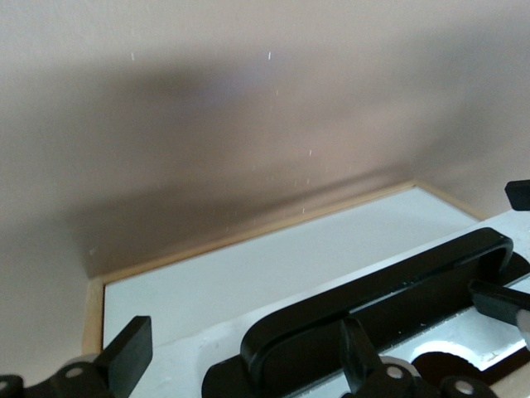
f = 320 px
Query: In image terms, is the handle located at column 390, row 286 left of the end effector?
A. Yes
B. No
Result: B
